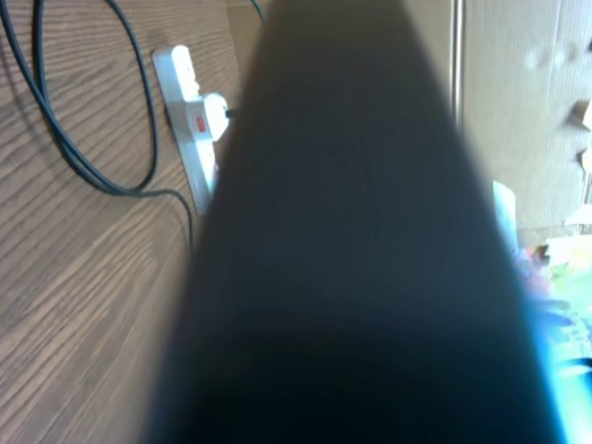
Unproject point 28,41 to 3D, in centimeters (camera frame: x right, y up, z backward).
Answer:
(-17.7, 12.0, -30.1)

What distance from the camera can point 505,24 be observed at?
2.652 feet

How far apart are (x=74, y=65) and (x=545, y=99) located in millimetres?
885

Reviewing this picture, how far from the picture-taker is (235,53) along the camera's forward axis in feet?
2.742

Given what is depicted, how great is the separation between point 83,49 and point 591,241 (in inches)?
45.24

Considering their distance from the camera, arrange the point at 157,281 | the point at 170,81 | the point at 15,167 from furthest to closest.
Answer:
the point at 170,81, the point at 157,281, the point at 15,167

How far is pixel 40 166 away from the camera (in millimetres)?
300

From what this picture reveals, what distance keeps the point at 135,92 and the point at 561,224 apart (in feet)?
3.292

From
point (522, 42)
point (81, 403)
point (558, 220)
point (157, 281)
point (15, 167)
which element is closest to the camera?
point (15, 167)

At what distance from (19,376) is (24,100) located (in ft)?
0.562

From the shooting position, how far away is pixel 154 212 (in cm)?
45.4

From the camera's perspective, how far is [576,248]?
1.031 metres

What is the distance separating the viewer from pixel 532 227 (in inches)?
39.89

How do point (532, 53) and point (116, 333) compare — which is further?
point (532, 53)

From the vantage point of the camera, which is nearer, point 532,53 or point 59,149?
point 59,149

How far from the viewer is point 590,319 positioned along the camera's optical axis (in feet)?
3.703

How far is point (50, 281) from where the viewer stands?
298mm

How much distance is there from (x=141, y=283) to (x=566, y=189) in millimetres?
966

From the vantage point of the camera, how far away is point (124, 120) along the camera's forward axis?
412 millimetres

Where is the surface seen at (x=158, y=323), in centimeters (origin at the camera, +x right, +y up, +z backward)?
(-13.4, -10.1, -43.7)

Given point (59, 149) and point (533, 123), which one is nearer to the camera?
point (59, 149)

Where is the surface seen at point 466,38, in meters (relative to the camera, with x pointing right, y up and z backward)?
(0.340, 0.366, -0.826)

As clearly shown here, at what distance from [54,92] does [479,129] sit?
0.830 metres
